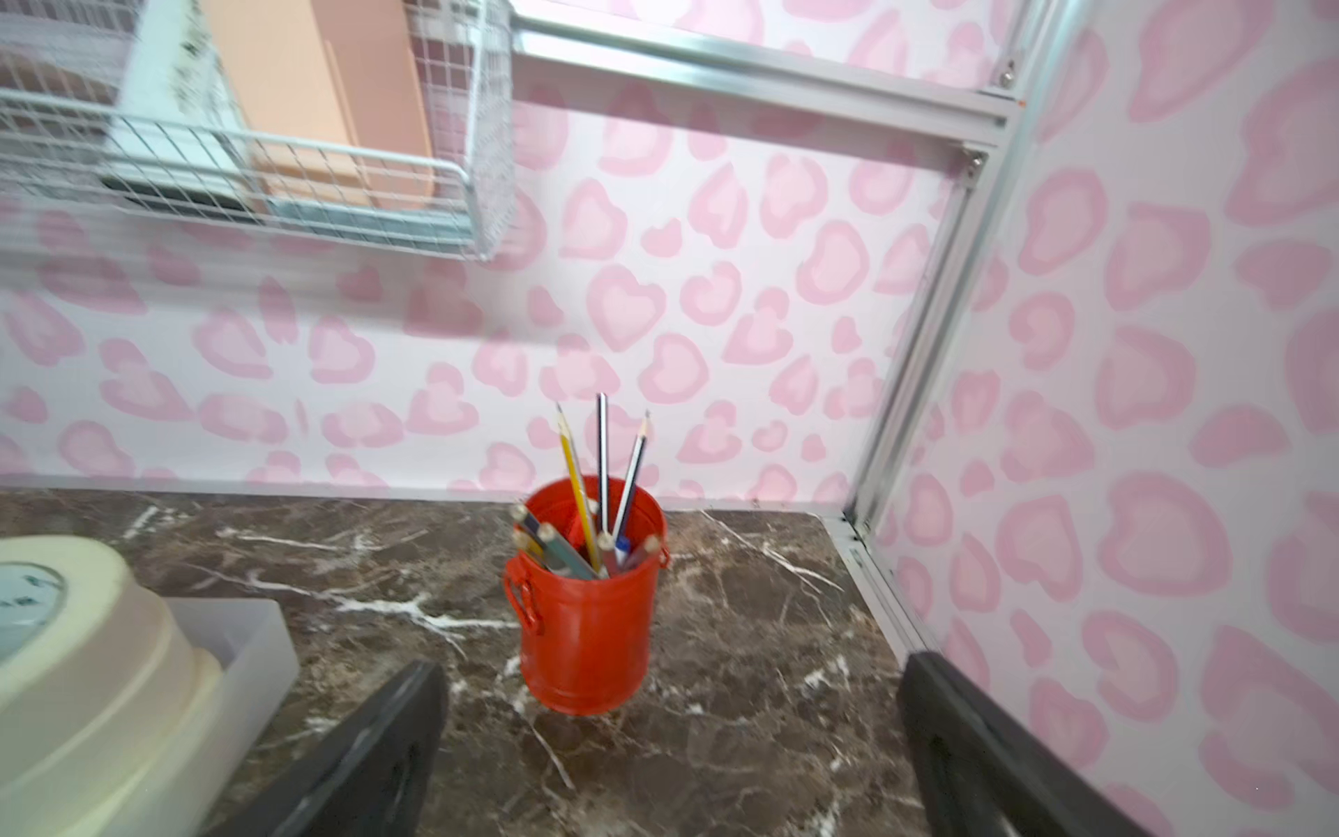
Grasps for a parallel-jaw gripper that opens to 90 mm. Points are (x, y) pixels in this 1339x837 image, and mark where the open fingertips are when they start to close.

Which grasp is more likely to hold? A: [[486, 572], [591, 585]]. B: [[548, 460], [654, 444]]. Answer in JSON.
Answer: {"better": "B", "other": "off_balance"}

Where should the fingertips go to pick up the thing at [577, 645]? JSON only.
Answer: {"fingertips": [[540, 467], [663, 446]]}

